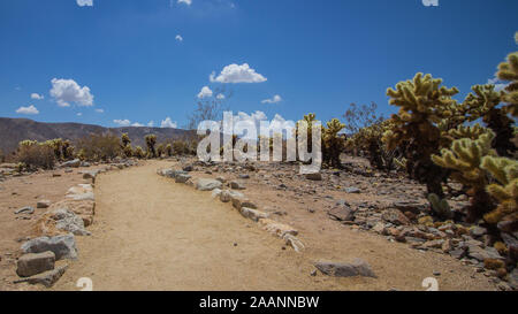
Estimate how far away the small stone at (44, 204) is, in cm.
584.2
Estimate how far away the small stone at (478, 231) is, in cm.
451.4
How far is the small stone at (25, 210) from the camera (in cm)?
552.0
